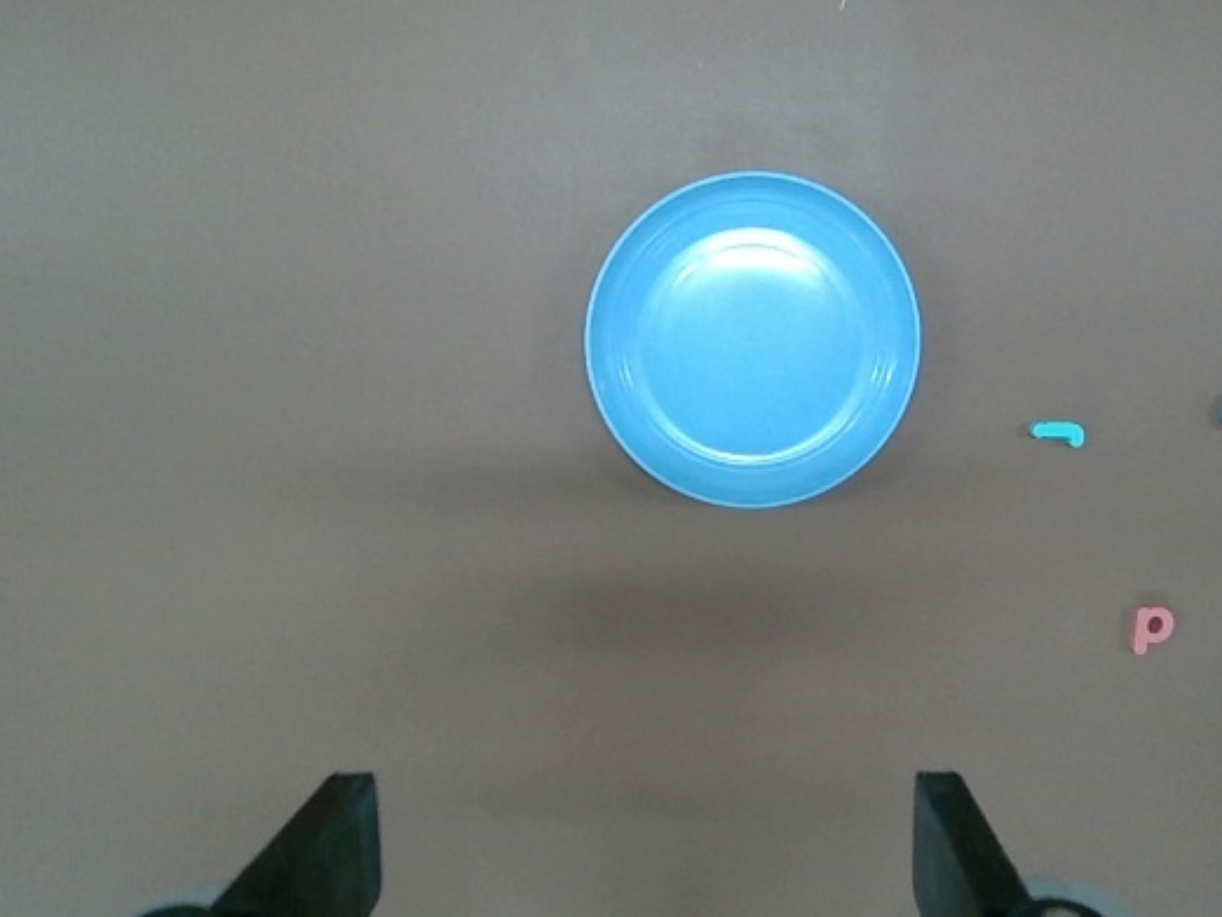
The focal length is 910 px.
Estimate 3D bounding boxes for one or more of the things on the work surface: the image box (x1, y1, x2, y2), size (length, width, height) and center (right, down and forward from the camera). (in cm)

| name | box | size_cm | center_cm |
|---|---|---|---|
| blue plate | [584, 171, 919, 509] | [19.3, 19.2, 2.2] | [8.5, -6.9, 54.2] |

